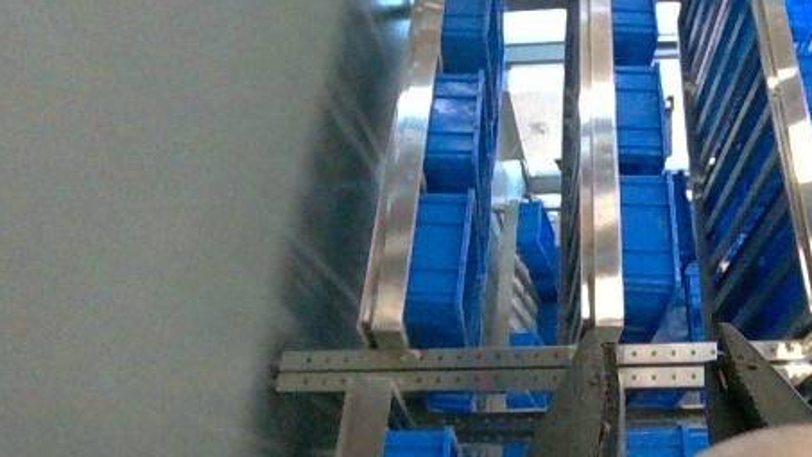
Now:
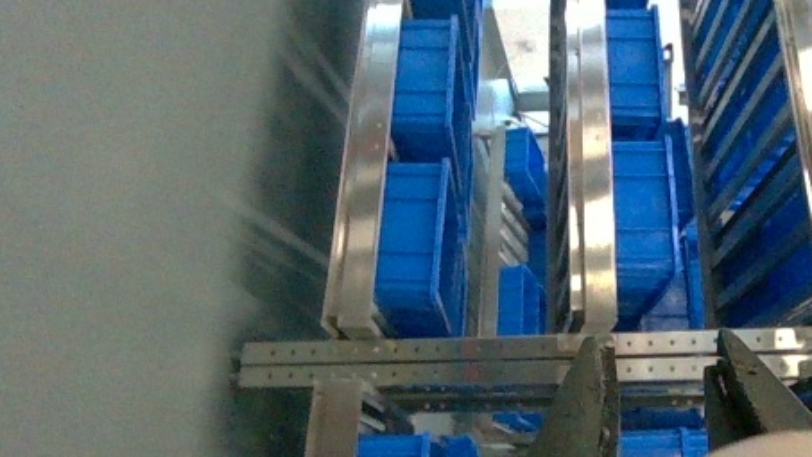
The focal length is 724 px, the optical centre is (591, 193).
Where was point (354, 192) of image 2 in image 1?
[390, 212]
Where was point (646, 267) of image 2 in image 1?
[649, 283]
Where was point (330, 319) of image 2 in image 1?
[365, 325]
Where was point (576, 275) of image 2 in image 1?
[586, 286]
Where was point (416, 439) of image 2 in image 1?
[440, 432]
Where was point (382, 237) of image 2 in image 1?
[414, 255]
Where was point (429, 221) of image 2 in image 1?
[455, 243]
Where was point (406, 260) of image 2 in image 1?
[434, 276]
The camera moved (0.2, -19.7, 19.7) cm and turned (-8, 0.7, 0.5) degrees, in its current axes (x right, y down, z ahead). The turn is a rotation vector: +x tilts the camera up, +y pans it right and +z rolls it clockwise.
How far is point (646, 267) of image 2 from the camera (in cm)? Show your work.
In image 1: (649, 283)
Lens distortion: small
With the camera's turn undone = (649, 283) rotated by (8, -0.7, -0.5) degrees = (640, 181)
Shift in y = 181 - 267 = -86 px
Pixels from centre = 181 - 193 = -12 px
Depth = (focal length * move down - pixels from centre * move ahead) / shift = (724 * (-19.7) - (-12) * 19.7) / (-86) = (-14262.8 - (-236.4)) / (-86) = -14026.4 / (-86) = 163.1 cm
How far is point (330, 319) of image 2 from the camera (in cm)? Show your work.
In image 1: (365, 325)
Lens distortion: small
With the camera's turn undone = (365, 325) rotated by (8, -0.7, -0.5) degrees = (360, 225)
Shift in y = 225 - 319 = -94 px
Pixels from centre = 225 - 193 = 32 px
Depth = (focal length * move down - pixels from centre * move ahead) / shift = (724 * (-19.7) - 32 * 19.7) / (-94) = (-14262.8 - 630.4) / (-94) = -14893.2 / (-94) = 158.4 cm
